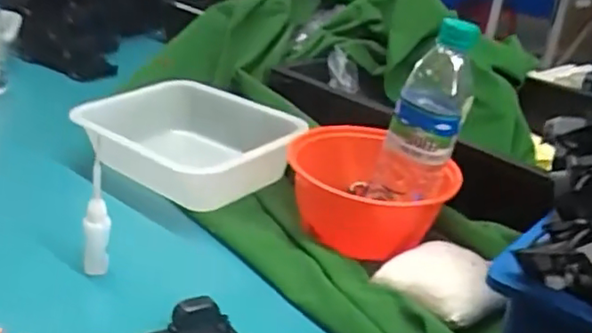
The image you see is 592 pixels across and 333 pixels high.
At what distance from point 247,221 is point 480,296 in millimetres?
257

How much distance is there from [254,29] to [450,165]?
0.445 m

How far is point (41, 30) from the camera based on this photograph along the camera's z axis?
1025 millimetres

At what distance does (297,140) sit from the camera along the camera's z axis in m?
0.672

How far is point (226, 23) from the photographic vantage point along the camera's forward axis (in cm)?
96.8

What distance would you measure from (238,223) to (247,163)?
0.063 meters

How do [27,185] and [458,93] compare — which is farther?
[27,185]

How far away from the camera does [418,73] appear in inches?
23.15

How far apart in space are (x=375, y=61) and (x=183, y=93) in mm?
309

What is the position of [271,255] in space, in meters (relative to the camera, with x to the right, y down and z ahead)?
(-0.022, 0.084, 0.586)

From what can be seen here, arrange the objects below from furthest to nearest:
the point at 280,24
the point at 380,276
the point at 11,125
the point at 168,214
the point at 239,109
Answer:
the point at 280,24, the point at 11,125, the point at 239,109, the point at 168,214, the point at 380,276

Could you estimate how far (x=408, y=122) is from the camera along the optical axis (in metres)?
0.565

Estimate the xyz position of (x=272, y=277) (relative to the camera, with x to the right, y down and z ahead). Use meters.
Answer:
(-0.021, 0.099, 0.559)

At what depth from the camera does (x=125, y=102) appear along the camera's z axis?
2.655 ft

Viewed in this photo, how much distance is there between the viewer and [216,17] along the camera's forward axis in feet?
3.261

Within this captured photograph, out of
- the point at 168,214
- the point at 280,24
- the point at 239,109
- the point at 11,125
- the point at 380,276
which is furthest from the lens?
the point at 280,24

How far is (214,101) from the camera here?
0.789 meters

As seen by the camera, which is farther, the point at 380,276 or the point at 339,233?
the point at 339,233

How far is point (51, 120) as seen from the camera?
33.72 inches

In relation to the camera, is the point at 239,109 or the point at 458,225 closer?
the point at 458,225

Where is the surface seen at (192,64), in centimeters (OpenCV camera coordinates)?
(-18.3, -18.0, 113.1)

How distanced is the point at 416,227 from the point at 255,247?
0.504ft

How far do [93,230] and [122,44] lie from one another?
71.2cm
